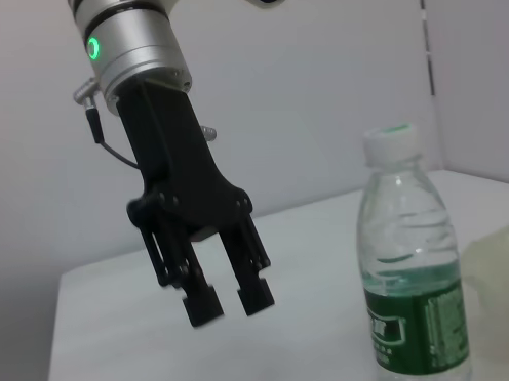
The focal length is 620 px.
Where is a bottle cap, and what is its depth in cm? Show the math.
Position in the image: (391, 145)
Edge pixels: (365, 151), (418, 138)
Size in pixels = √((418 - 365)² + (151 - 138)²) = 55 px
Actual size ≈ 3.0 cm
Distance = focal length · actual size / size in pixels = 620 · 3.0 / 55 = 33.8 cm
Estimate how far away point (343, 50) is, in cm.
92.1
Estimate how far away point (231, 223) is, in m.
0.385
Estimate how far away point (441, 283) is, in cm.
36.7
